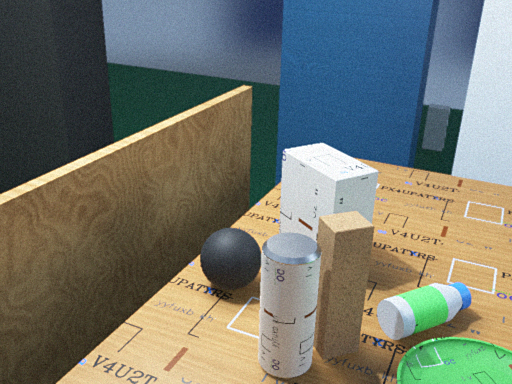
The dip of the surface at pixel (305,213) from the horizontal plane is 90 degrees.
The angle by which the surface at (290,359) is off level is 90 degrees.
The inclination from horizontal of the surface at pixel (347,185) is 90 degrees.
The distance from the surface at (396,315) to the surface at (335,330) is 73 millimetres.
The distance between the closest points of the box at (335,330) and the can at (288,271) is 11 millimetres.
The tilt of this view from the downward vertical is 66 degrees.
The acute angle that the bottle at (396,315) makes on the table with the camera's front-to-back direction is 62 degrees.
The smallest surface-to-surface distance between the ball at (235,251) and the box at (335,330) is 94 millimetres.
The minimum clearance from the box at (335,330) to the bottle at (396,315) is 40 millimetres.
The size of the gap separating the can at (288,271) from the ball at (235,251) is 82 millimetres.
